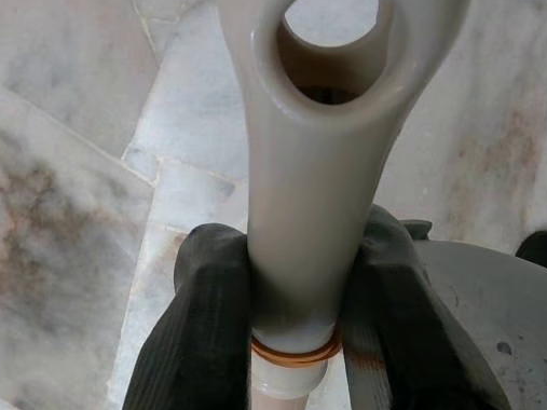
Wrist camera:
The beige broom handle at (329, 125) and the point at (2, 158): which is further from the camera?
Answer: The point at (2, 158).
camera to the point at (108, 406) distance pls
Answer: ~27 inches.
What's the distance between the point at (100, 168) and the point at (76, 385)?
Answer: ~14 inches.
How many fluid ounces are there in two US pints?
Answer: 32 fluid ounces
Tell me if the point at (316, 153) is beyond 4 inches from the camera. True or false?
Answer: False.
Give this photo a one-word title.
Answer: Gripped
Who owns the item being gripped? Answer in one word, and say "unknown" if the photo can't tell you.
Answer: Unknown
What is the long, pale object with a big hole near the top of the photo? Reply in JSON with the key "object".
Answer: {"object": "handle"}
